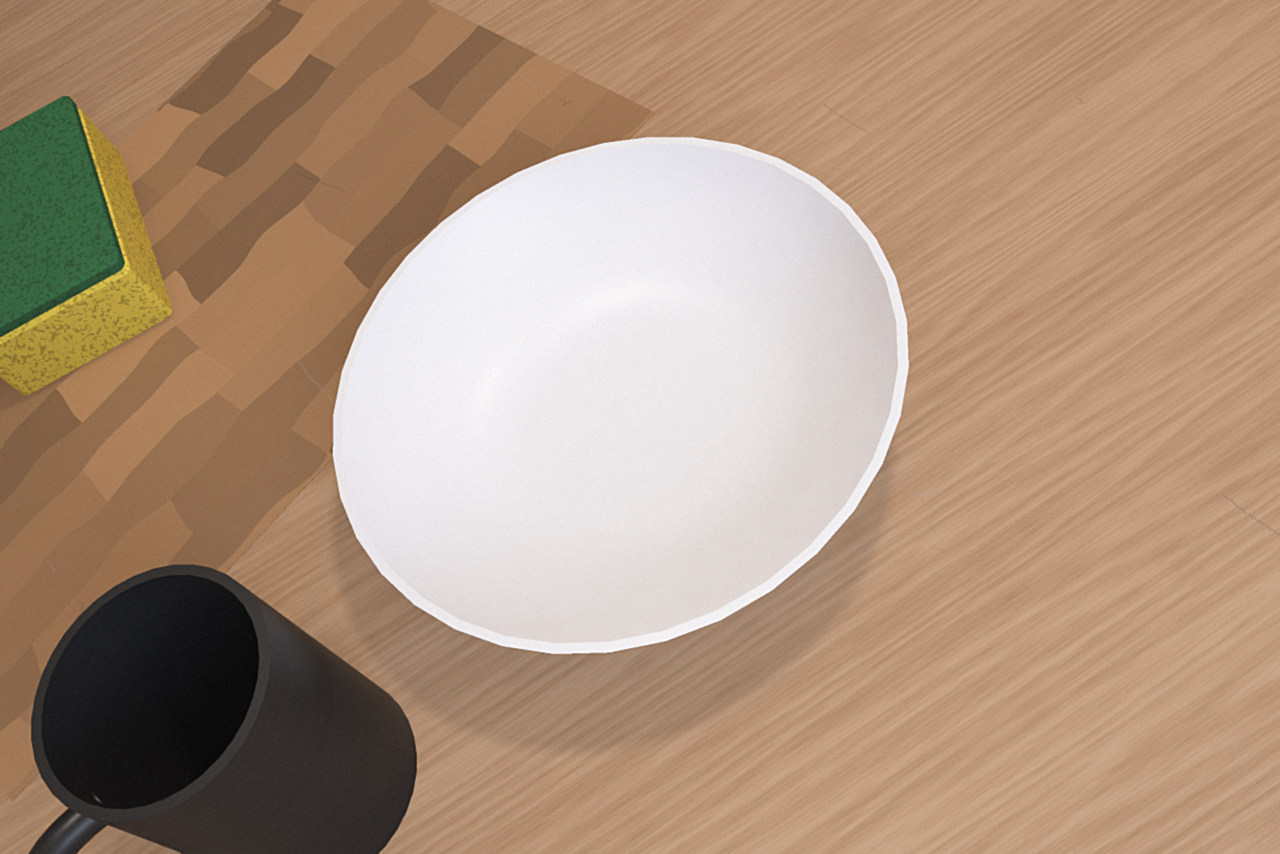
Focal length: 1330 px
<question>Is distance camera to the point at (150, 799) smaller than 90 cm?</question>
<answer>Yes</answer>
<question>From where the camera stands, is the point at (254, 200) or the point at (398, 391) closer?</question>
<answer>The point at (398, 391)</answer>
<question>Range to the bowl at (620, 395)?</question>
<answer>About 45.0 cm</answer>
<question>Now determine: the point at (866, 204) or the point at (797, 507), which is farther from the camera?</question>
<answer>The point at (866, 204)</answer>
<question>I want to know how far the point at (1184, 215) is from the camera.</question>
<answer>About 43.1 cm</answer>
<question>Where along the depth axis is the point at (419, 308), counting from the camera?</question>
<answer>About 45.9 cm</answer>
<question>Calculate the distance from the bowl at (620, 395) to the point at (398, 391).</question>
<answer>About 7.5 cm</answer>
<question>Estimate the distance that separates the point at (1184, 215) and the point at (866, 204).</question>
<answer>About 10.4 cm</answer>
